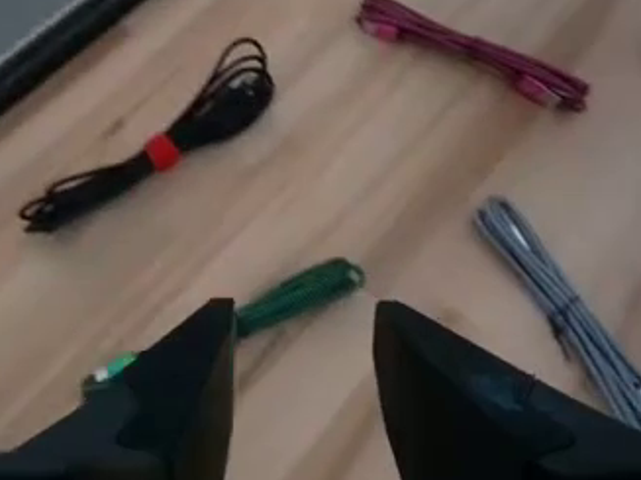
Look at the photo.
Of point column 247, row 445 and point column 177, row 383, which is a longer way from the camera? point column 247, row 445
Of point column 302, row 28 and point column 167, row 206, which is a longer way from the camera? point column 302, row 28
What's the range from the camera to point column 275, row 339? 375 mm
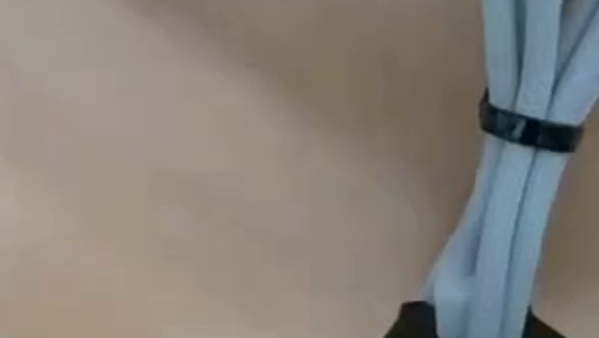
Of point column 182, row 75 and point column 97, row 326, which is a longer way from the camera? point column 97, row 326
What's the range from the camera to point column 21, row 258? 148 mm
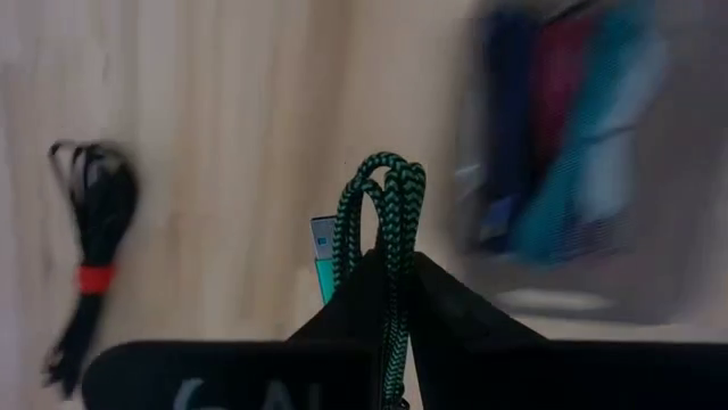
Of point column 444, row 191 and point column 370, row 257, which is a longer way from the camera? point column 444, row 191
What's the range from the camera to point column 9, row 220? 265 mm
